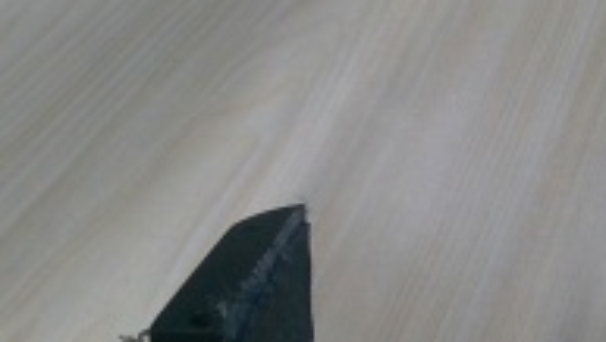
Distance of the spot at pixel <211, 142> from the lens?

242 mm

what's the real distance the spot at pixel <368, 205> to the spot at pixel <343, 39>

84 mm

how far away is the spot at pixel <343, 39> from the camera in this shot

264 mm

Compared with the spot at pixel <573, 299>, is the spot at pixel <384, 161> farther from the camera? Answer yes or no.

yes

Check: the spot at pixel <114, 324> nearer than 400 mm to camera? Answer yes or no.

yes

